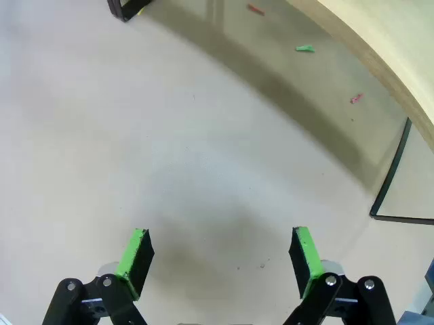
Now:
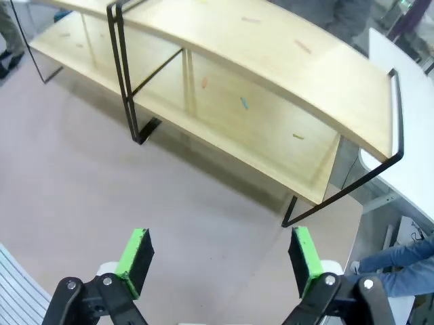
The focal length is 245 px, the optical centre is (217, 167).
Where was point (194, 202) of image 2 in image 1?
[221, 146]
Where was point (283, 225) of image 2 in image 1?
[371, 214]
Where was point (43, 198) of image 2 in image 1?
out of view
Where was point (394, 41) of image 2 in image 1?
out of view
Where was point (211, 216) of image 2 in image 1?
[253, 180]
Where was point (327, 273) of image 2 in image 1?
on the gripper
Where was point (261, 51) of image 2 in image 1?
out of view
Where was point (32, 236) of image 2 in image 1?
out of view
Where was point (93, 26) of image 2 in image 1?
out of view
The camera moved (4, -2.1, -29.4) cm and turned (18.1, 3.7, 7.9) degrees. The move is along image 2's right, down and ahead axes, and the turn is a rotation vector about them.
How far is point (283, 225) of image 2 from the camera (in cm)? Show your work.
Same point in image 1: (371, 214)
Lens distortion: too large to triangulate
Estimated depth ≈ 54.2 cm
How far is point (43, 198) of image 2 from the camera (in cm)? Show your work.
Same point in image 1: out of view, so can't triangulate
Estimated depth ≈ 47.6 cm
